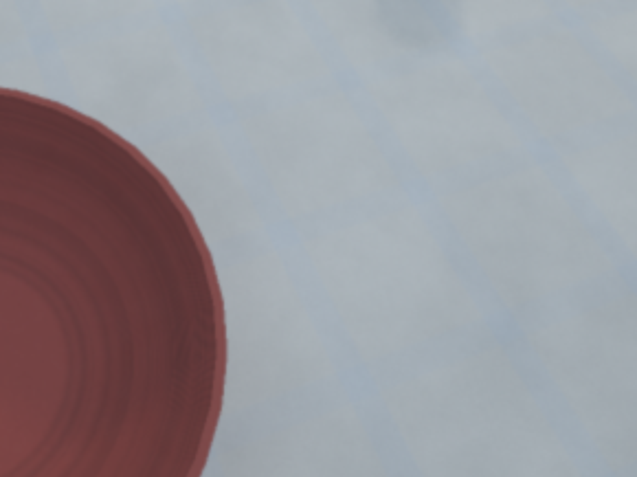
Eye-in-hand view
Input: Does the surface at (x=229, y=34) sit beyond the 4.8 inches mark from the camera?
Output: yes
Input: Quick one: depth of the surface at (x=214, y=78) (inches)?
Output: 10.4 inches
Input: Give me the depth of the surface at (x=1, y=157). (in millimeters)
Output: 192 millimeters
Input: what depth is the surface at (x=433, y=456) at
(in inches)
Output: 8.5 inches
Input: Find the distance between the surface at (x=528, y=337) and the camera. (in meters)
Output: 0.245 meters
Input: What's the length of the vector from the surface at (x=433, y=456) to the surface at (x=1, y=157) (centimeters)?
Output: 17.4 centimeters
